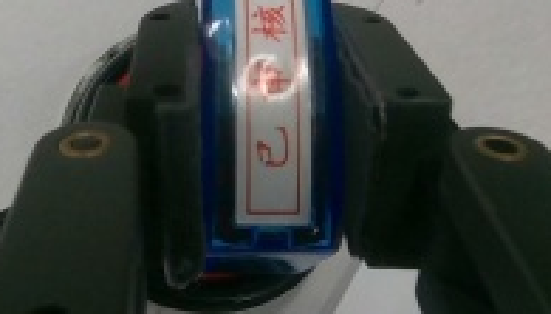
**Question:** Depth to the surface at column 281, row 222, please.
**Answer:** Roughly 102 millimetres

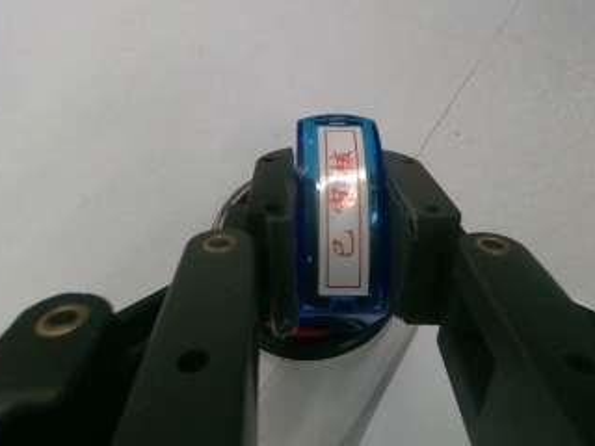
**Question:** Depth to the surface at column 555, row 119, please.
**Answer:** Roughly 176 millimetres

